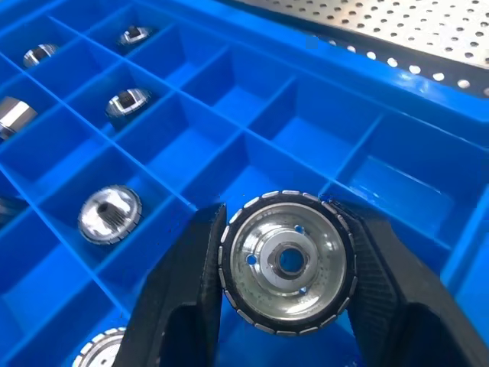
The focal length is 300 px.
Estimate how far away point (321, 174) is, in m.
0.141
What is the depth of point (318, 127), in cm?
19.2
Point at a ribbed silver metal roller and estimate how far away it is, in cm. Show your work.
Location: (286, 261)
Endpoints: (279, 191), (293, 335)
Size in the image = √((293 − 279)² + (335 − 191)²) = 145 px
True size ≈ 3.8 cm
Depth = focal length × true size / size in the image = 300 × 3.8 / 145 = 7.9 cm
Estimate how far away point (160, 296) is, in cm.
6.4
